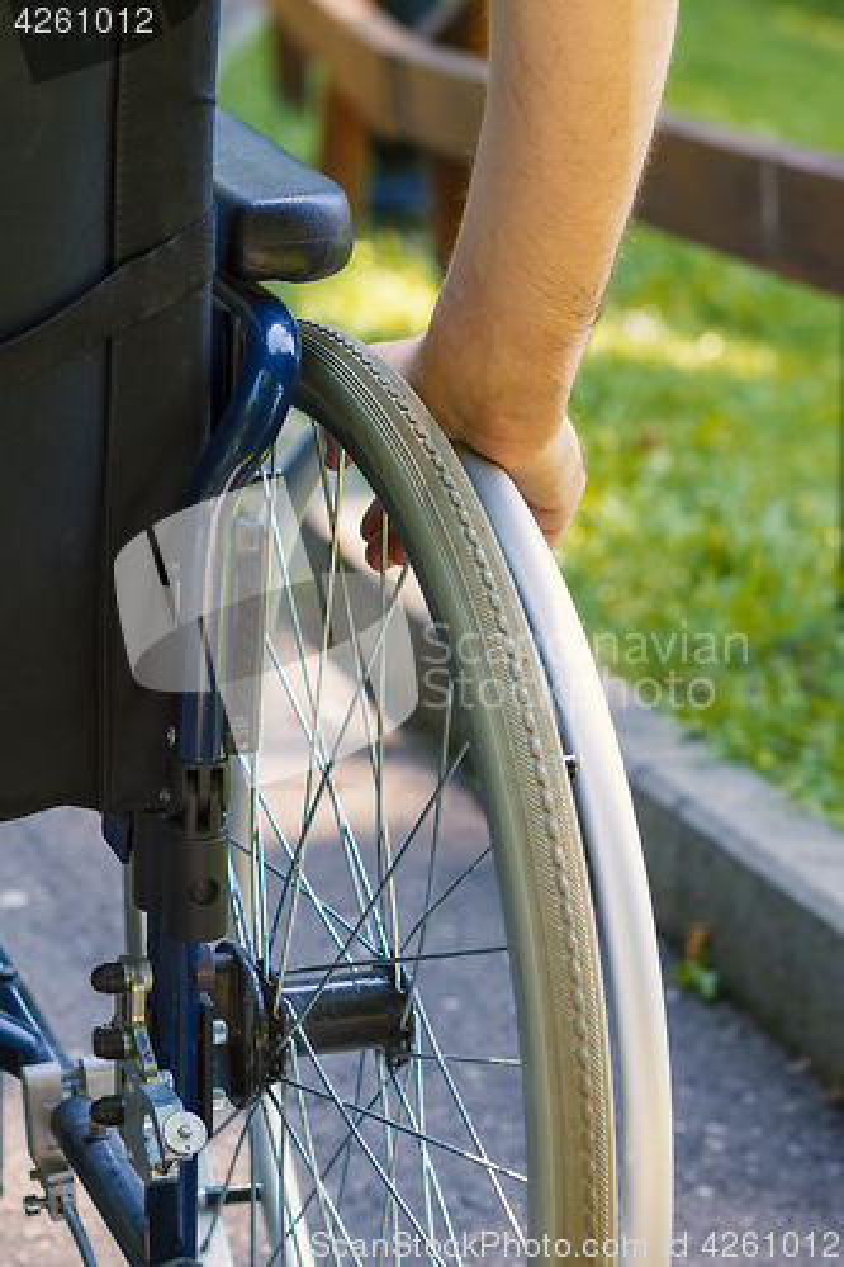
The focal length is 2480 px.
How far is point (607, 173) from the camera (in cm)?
104.7
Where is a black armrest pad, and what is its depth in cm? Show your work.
Location: (274, 211)
Edge pixels: (216, 120), (323, 274)
Apparent span = sqrt((323 - 216)^2 + (274 - 120)^2) = 188 px
True span ≈ 8.2 cm
Depth = focal length * true span / apparent span = 2480 * 8.2 / 188 = 108.2 cm
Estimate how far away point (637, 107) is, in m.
1.039
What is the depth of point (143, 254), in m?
1.025
